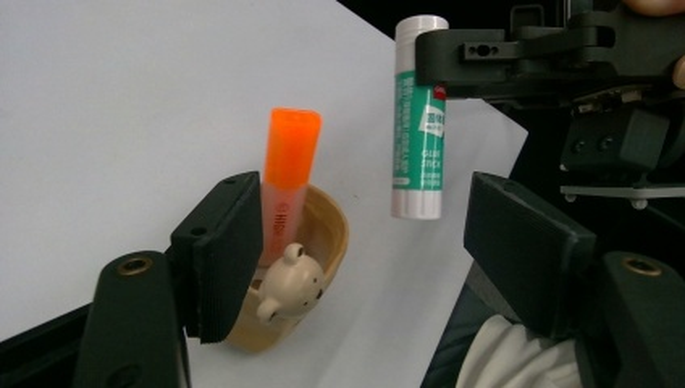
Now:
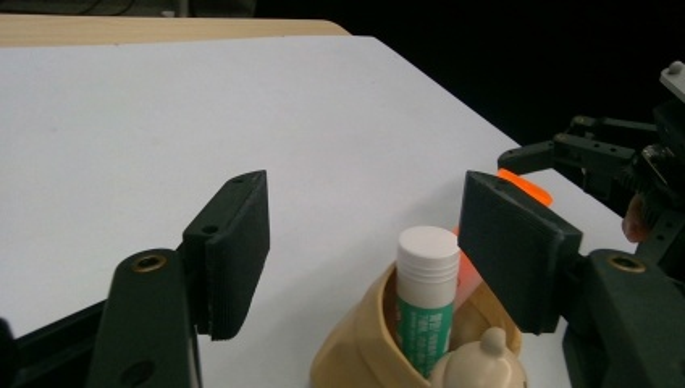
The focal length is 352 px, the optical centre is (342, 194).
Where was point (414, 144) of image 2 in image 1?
[297, 69]
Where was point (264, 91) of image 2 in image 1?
[122, 31]
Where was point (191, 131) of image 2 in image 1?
[39, 91]
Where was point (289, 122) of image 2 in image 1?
[156, 64]
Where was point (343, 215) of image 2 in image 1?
[220, 155]
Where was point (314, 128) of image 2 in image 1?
[185, 67]
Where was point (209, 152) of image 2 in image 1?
[65, 112]
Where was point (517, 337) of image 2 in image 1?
[343, 242]
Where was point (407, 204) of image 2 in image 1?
hidden
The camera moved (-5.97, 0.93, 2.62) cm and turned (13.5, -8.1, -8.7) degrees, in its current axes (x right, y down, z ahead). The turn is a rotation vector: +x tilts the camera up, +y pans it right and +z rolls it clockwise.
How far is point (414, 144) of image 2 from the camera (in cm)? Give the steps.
Same point in image 1: (297, 69)
Lens distortion: small
Corrected for the turn = (297, 69) rotated by (-13.5, 8.1, 8.7) degrees = (360, 156)
Parallax in x = 360 - 414 = -54 px
Pixels from centre = 360 - 342 = 18 px
Depth = (focal length · move right - pixels from centre · move ahead) / parallax = (352 · (-5.97) - 18 · 2.62) / (-54) = (-2101.44 - 47.16) / (-54) = -2148.6 / (-54) = 39.8 cm
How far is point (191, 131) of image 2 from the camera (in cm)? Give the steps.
Same point in image 1: (39, 91)
Lens distortion: small
Corrected for the turn = (39, 91) rotated by (-13.5, 8.1, 8.7) degrees = (138, 148)
Parallax in x = 138 - 191 = -53 px
Pixels from centre = 138 - 342 = -204 px
Depth = (focal length · move right - pixels from centre · move ahead) / parallax = (352 · (-5.97) - (-204) · 2.62) / (-53) = (-2101.44 - (-534.48)) / (-53) = -1566.96 / (-53) = 29.6 cm
